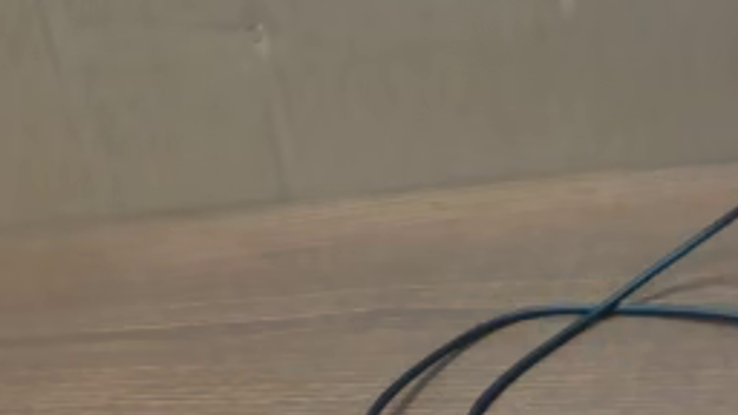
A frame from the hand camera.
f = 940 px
Operator: please estimate depth for the spot at pixel 330,50
Measure in centimetres.
Robot: 61.5 centimetres
Operator: please estimate depth for the spot at pixel 298,157
Measure in centimetres.
Robot: 64.7 centimetres
Operator: please estimate depth for the spot at pixel 465,289
Measure in centimetres.
Robot: 51.3 centimetres
